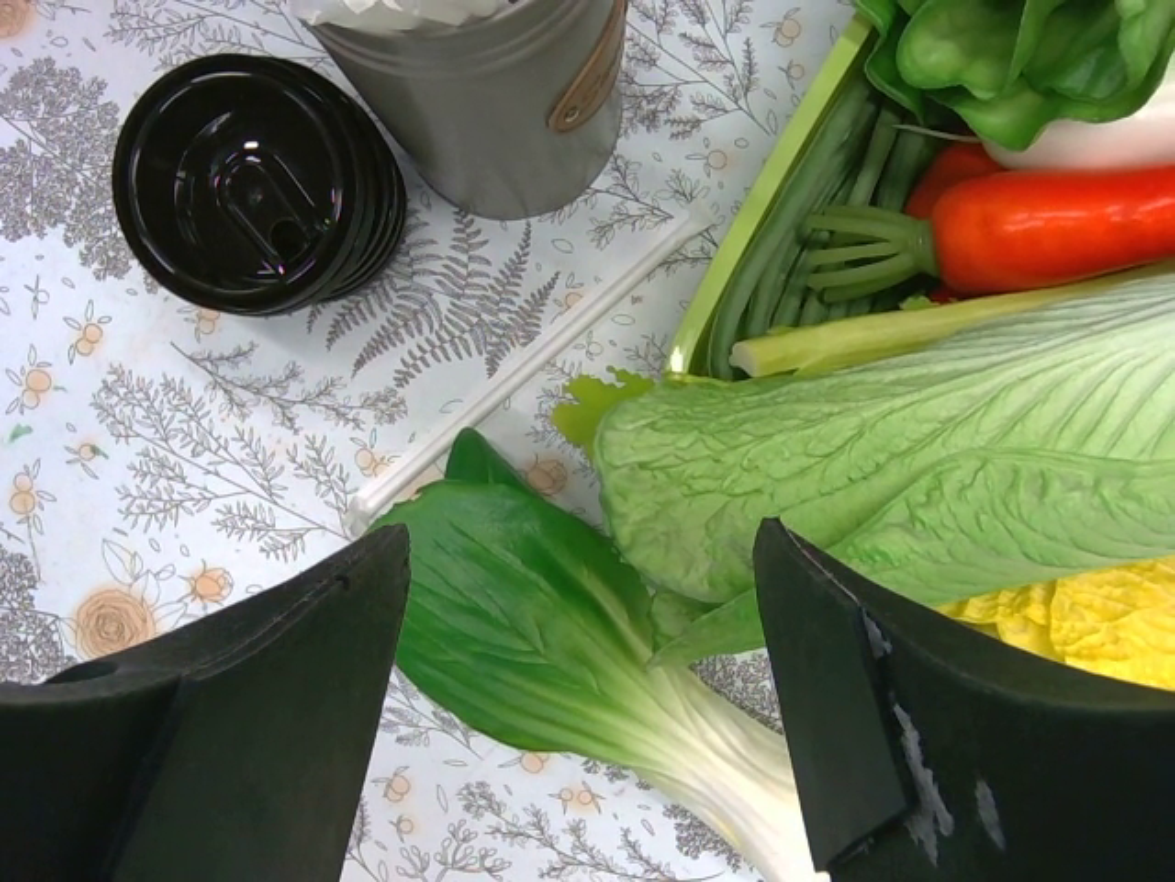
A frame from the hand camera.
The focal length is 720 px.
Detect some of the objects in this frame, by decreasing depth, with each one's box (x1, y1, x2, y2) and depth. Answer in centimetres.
- wrapped white straw: [345, 202, 716, 537], 34.3 cm
- green bean: [799, 290, 830, 327], 31.4 cm
- green bean: [846, 103, 900, 206], 30.4 cm
- green bean: [874, 130, 940, 211], 30.4 cm
- green leafy vegetable: [444, 428, 534, 492], 29.7 cm
- green leafy vegetable: [380, 469, 815, 882], 27.7 cm
- green leafy vegetable: [551, 368, 655, 459], 27.2 cm
- green bean: [707, 77, 872, 380], 27.0 cm
- black plastic lid: [114, 55, 406, 314], 26.8 cm
- green leafy vegetable: [731, 279, 1105, 377], 25.3 cm
- green vegetable tray: [666, 15, 874, 377], 25.3 cm
- gray metal bucket: [310, 0, 628, 220], 23.8 cm
- green leafy vegetable: [857, 0, 1175, 151], 22.7 cm
- white radish: [980, 66, 1175, 171], 22.0 cm
- yellow leafy vegetable: [940, 559, 1175, 689], 21.7 cm
- green leafy vegetable: [595, 270, 1175, 660], 18.5 cm

